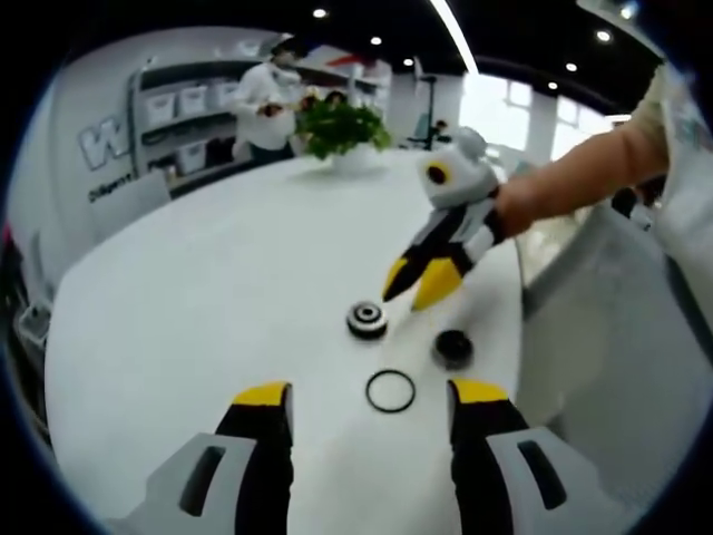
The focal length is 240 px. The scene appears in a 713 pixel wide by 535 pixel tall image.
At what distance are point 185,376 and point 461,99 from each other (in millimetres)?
5594

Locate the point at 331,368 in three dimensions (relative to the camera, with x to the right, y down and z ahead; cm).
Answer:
(-3.2, 9.0, 21.5)

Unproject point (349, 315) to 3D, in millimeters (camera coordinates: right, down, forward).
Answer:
(-16, 43, 246)

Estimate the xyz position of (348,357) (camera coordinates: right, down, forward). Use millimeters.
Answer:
(-17, 82, 226)

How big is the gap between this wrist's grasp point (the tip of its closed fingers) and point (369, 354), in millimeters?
115

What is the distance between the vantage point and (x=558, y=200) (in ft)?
0.683

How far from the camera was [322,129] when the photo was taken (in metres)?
0.703

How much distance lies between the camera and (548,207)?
0.220 meters

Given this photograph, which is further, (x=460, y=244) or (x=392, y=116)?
(x=392, y=116)

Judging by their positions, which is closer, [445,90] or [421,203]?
[421,203]

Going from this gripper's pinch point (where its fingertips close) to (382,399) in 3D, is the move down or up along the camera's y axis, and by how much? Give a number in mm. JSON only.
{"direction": "down", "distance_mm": 52}

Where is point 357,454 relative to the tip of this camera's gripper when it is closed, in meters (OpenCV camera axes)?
(-0.010, 0.083, 0.032)

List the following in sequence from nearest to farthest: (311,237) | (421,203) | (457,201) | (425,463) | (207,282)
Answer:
(425,463)
(457,201)
(207,282)
(311,237)
(421,203)

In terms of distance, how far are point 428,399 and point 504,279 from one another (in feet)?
0.794

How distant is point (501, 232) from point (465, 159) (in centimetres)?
9.6

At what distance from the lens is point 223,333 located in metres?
0.238

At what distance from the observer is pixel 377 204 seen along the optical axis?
570mm

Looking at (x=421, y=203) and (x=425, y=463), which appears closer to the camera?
(x=425, y=463)

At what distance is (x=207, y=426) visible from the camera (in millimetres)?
147

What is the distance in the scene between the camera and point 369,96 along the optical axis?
3.234 meters

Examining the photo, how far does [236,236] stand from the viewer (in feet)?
1.420

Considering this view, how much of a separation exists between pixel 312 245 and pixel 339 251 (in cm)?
5.2

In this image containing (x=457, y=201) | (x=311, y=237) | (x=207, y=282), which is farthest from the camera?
(x=311, y=237)

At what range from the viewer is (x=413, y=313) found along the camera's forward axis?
27.5 cm

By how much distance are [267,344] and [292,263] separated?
0.511 ft

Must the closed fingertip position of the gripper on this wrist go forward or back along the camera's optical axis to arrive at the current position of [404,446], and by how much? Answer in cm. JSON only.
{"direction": "forward", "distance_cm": 3.7}

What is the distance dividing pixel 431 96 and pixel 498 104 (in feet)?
11.156
